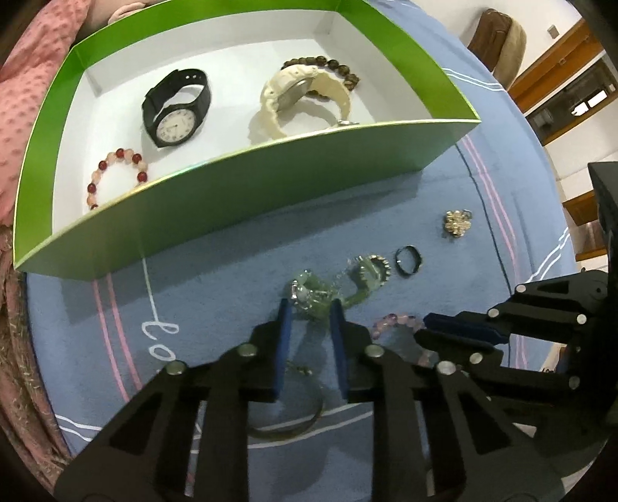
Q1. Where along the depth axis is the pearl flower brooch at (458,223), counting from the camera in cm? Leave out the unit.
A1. 16.2

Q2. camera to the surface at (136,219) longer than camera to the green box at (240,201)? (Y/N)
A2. N

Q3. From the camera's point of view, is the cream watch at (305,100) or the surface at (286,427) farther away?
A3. cream watch at (305,100)

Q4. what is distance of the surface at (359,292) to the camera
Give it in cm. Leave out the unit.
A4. 14.7

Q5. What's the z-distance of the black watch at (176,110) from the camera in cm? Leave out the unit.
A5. 11.5

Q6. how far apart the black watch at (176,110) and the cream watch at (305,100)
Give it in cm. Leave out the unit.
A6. 10.3

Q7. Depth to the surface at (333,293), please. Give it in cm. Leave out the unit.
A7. 13.8

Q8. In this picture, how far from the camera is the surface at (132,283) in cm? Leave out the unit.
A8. 12.0

